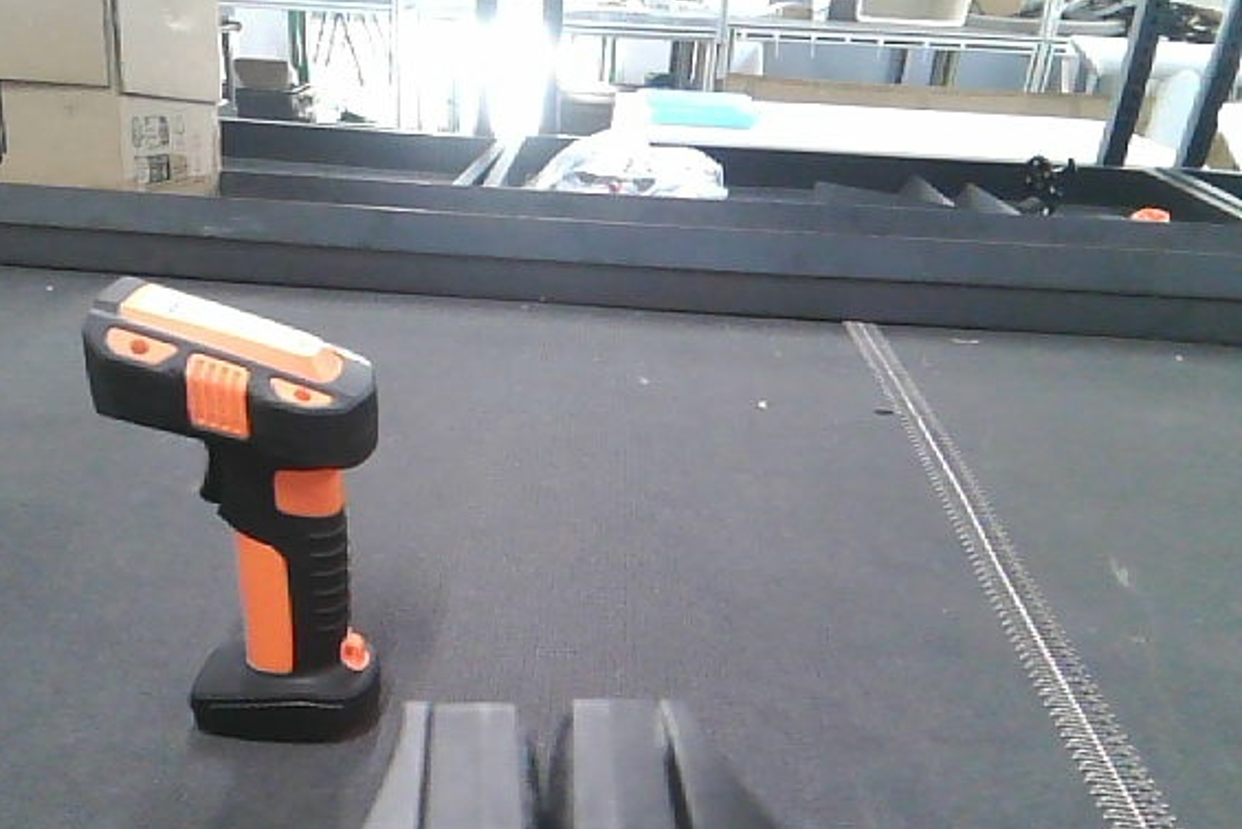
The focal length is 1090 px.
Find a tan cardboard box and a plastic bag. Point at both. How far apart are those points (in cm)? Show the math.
Tan cardboard box: pixel (71, 135), depth ~ 99.9 cm
Plastic bag: pixel (610, 161), depth ~ 167.7 cm
Difference in the image plane ~ 56.7 cm
Depth difference = 167.7 - 99.9 = 67.8 cm
Distance = sqrt(difference in the image plane**2 + depth difference**2) = sqrt(56.7**2 + 67.8**2) = 88.4 cm
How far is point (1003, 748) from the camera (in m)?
0.474
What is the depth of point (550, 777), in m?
0.102
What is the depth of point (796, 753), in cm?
46.6
